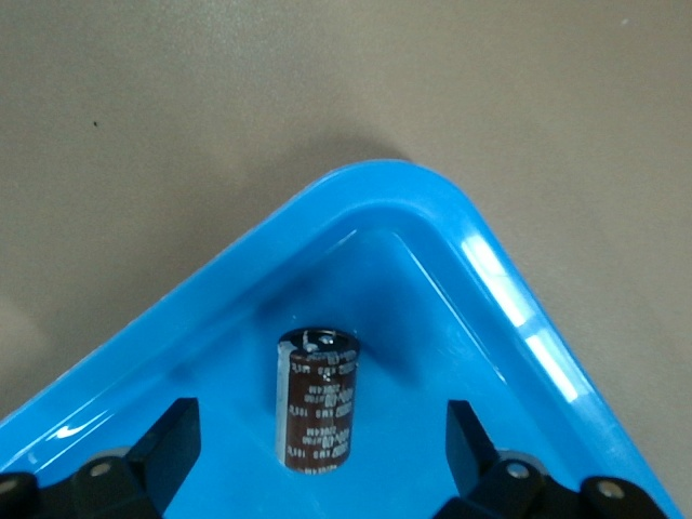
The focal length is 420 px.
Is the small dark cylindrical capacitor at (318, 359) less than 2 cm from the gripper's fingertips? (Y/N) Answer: N.
